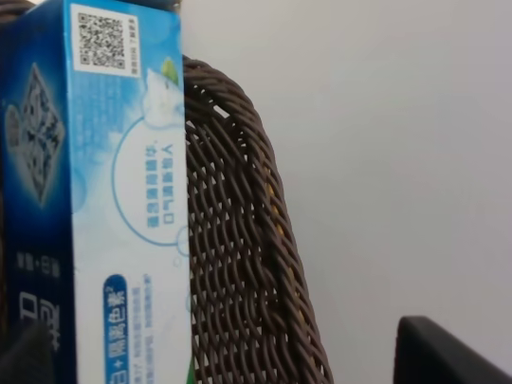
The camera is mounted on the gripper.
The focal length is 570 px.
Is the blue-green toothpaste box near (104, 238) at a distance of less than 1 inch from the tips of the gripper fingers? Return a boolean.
false

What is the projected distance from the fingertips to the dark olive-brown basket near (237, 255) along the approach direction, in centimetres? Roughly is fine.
I'd say 14 centimetres.

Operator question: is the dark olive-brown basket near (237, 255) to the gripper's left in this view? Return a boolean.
false

